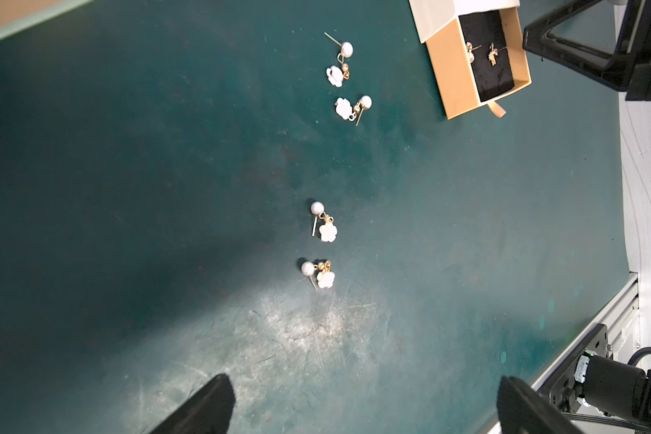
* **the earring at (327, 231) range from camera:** 17 cm.
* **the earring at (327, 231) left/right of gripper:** Left.
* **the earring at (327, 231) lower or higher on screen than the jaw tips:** Higher.
